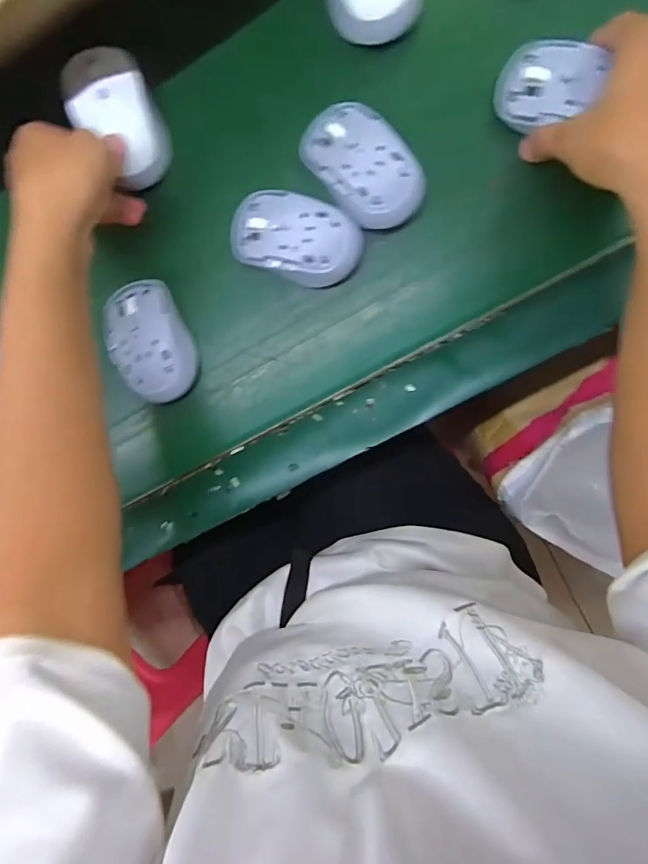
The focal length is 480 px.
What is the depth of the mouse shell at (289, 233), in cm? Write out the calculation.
Endpoints: (234, 214), (359, 261)
Physical size ≈ 10.9 cm
Size in the image = √((359 − 234)² + (261 − 214)²) = 134 px
Depth = focal length × physical size ÷ size in the image = 480 × 10.9 ÷ 134 = 39.0 cm
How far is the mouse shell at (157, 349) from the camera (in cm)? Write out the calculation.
Endpoints: (120, 288), (177, 400)
Physical size ≈ 10.8 cm
Size in the image = √((177 − 120)² + (400 − 288)²) = 126 px
Depth = focal length × physical size ÷ size in the image = 480 × 10.8 ÷ 126 = 41.1 cm
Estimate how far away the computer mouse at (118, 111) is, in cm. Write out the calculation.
Endpoints: (84, 51), (148, 189)
Physical size ≈ 12.2 cm
Size in the image = √((148 − 84)² + (189 − 51)²) = 152 px
Depth = focal length × physical size ÷ size in the image = 480 × 12.2 ÷ 152 = 38.5 cm
